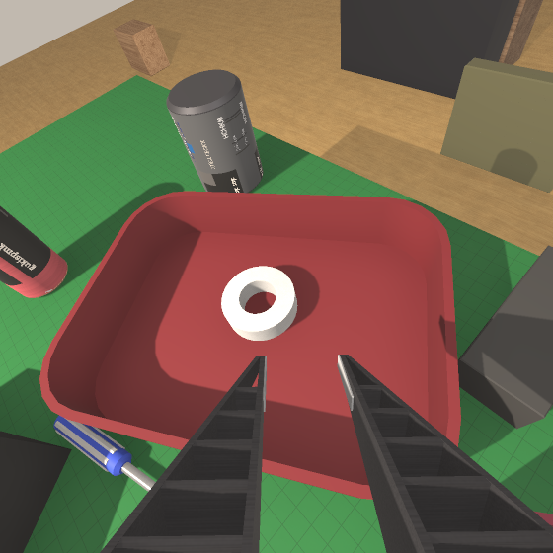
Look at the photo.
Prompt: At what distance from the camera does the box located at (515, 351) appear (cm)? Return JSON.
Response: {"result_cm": 20.2}

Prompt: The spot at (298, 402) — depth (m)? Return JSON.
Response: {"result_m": 0.240}

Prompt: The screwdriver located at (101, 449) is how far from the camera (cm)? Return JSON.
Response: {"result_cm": 23.3}

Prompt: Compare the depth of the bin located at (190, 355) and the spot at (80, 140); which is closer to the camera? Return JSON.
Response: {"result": "bin located at (190, 355)"}

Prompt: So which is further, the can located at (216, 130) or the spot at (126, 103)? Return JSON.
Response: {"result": "spot at (126, 103)"}

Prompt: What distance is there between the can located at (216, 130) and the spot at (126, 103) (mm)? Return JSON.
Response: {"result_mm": 363}

